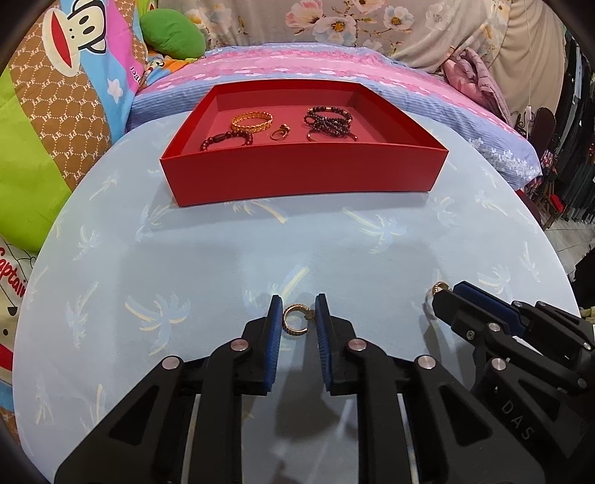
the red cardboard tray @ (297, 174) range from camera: 167 millimetres
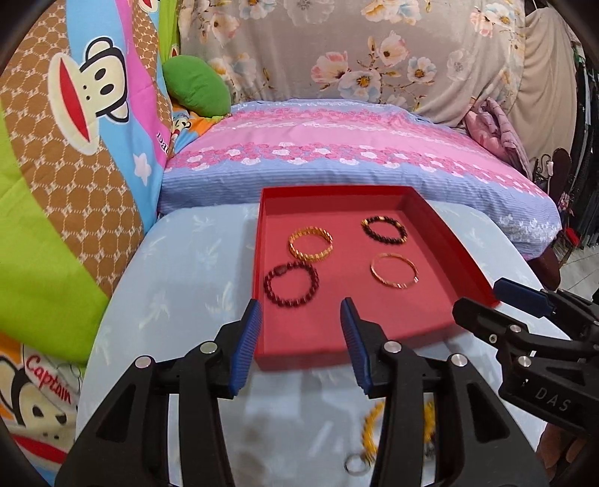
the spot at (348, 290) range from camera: 245 millimetres
